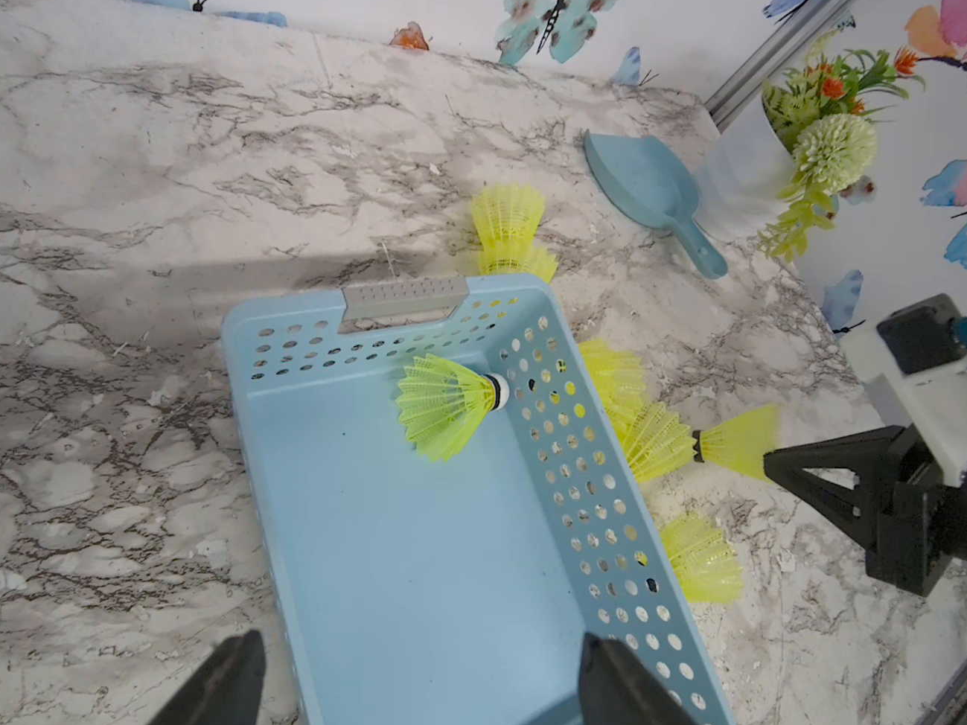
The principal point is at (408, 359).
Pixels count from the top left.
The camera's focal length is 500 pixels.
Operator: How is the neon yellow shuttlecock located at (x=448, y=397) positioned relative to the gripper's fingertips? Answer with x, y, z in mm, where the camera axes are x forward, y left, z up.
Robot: (233, -20, 36)
